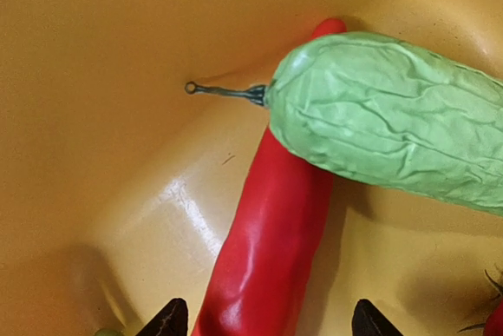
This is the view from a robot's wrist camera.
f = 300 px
[request] If the arm swaps the places of the red pepper near (x=244, y=332) and the cucumber near (x=376, y=109), which way does the cucumber near (x=376, y=109) travel in the image, left or right?
[reply] Left
[request] To crop this photo so the cucumber near (x=376, y=109) is cut out but the red pepper near (x=244, y=332) stays in, which side should be trimmed: right or left?
[reply] Right
